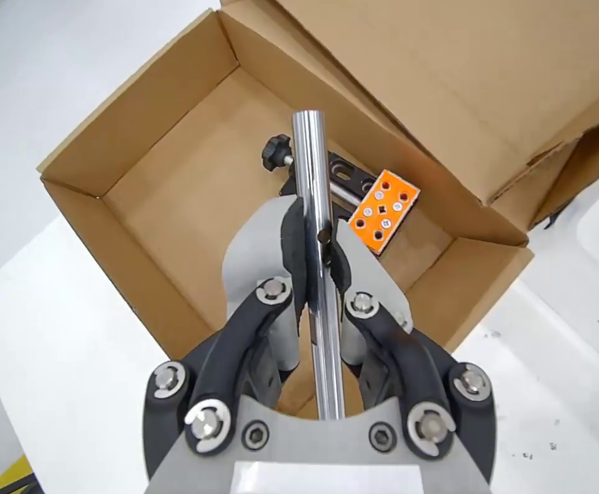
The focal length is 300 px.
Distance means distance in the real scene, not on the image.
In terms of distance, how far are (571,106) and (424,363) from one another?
0.247 m

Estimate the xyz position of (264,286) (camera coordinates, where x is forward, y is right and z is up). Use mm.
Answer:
(96, -11, -12)

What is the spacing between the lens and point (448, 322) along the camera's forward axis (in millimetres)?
184

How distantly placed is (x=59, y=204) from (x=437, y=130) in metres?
0.295

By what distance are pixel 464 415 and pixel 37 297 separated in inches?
14.83

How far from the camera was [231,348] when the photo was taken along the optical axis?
79mm

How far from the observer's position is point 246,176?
28.9cm

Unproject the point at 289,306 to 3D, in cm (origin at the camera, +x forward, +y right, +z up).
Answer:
(9.3, -0.3, -1.8)

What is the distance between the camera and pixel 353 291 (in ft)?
0.314

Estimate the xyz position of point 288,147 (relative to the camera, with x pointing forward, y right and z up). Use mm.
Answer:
(255, -10, 86)

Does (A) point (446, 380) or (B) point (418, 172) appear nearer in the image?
(A) point (446, 380)

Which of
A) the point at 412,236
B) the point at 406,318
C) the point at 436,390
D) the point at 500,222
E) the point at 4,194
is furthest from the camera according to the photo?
the point at 4,194

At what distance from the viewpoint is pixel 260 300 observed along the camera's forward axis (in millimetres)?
93

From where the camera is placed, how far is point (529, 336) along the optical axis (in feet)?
0.738

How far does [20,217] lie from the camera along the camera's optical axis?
116.7cm

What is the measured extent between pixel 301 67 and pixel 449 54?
0.389ft

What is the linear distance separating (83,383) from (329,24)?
0.374 metres

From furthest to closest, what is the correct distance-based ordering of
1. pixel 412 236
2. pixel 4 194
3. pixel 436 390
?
pixel 4 194 > pixel 412 236 > pixel 436 390

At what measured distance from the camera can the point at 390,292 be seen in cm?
9.8

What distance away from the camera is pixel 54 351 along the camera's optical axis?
286 millimetres

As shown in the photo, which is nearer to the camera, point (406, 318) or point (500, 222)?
point (406, 318)

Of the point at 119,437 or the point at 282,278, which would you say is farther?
the point at 119,437

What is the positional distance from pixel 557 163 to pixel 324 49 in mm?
192
